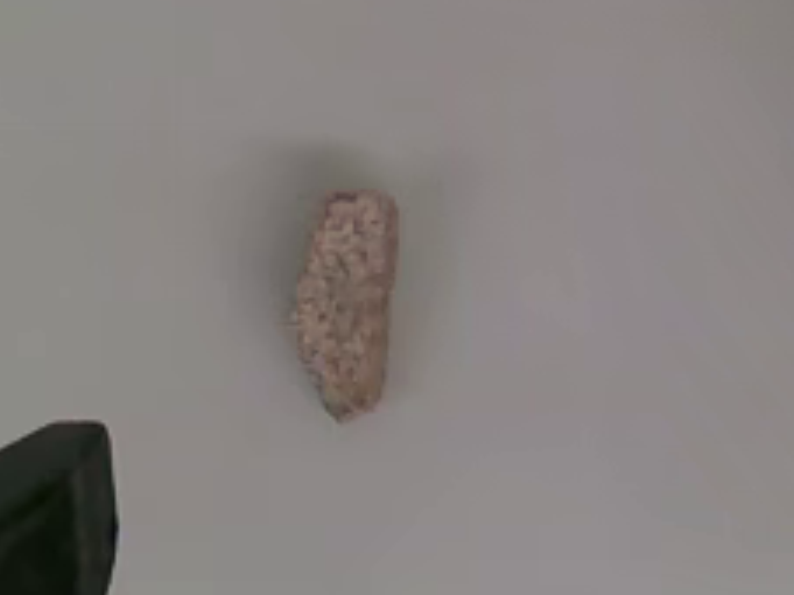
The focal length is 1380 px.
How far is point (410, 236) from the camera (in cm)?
43.8
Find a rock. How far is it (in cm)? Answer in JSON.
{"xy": [341, 316], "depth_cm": 41.0}
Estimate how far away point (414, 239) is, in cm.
43.8
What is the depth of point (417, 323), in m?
0.43
